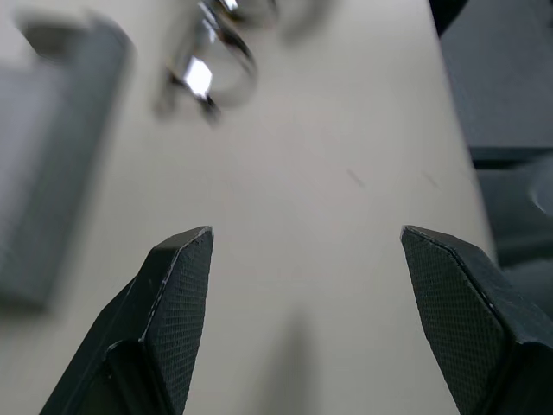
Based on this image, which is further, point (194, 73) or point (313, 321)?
point (194, 73)

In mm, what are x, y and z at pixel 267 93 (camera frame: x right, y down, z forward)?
(-6, -67, 200)

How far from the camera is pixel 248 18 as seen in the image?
23.2 cm

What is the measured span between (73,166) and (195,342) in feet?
0.396

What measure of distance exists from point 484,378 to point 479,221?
11.8 cm

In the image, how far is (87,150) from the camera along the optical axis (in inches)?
6.68

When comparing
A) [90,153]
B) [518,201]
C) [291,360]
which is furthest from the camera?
[518,201]

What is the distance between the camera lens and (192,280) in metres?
0.083

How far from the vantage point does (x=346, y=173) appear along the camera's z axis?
0.174 m

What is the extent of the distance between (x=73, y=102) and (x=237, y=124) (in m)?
0.081

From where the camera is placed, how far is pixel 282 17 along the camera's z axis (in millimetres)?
232

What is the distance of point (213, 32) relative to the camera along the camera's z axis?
226mm

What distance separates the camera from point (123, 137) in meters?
0.189

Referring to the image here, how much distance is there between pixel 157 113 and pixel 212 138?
3.8 centimetres

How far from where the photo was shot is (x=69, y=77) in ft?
0.550

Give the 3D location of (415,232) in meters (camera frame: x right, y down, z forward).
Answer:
(0.037, 0.006, 0.092)

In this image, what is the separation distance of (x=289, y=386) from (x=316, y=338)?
20 mm

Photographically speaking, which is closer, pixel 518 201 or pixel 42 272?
pixel 42 272

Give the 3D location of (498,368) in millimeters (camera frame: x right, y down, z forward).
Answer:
(38, 28, 59)

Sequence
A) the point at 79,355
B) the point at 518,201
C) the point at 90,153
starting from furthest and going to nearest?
the point at 518,201
the point at 90,153
the point at 79,355

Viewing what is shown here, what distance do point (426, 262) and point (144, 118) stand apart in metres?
0.169

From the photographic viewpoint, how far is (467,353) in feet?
0.220

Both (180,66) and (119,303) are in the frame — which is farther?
(180,66)
